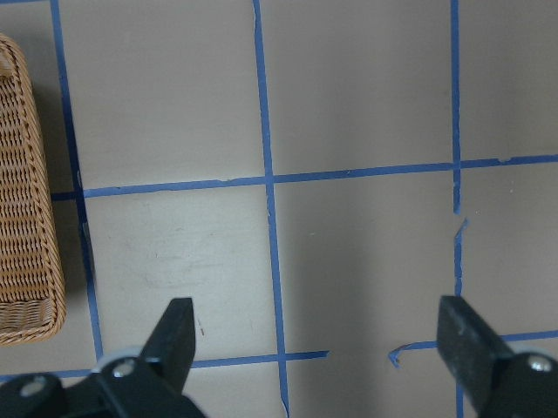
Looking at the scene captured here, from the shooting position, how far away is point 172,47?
1.604 feet

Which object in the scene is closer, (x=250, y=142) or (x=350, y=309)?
(x=250, y=142)

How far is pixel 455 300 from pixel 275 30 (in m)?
0.435

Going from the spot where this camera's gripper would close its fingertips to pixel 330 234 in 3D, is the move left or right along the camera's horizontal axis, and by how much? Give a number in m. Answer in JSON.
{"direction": "right", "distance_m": 0.045}

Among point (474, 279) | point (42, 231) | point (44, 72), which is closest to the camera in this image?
point (42, 231)

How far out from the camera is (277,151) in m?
0.509

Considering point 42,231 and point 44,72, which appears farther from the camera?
point 44,72

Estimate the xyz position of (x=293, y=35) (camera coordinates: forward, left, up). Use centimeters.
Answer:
(49.0, -0.9, 20.7)

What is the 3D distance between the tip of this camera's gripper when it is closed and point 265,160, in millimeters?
366

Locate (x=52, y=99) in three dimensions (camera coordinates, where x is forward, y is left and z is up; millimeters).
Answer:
(494, 284, 131)

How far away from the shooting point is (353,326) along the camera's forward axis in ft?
1.781

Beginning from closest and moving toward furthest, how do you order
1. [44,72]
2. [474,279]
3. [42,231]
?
[42,231]
[44,72]
[474,279]

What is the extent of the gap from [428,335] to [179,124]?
1.398ft

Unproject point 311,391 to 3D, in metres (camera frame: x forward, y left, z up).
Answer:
(0.553, -0.035, -0.250)

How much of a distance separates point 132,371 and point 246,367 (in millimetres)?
482

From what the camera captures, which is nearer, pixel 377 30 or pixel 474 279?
pixel 377 30

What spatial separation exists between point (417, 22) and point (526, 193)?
25.8 cm

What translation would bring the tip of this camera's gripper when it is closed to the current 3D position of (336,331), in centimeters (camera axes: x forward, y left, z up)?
(38.4, -5.5, -12.7)

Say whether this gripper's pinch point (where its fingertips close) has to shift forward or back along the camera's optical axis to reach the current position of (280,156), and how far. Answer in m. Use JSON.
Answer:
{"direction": "forward", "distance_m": 0.351}

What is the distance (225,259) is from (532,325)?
423 millimetres

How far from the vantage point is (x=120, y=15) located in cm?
48.3

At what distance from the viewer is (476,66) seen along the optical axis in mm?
501

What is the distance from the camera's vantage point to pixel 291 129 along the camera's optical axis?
1.658 ft

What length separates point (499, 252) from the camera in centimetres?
53.5

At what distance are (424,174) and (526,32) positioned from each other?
21.0cm

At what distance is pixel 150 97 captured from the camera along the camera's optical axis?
0.496 m

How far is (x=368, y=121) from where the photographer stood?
1.662 ft
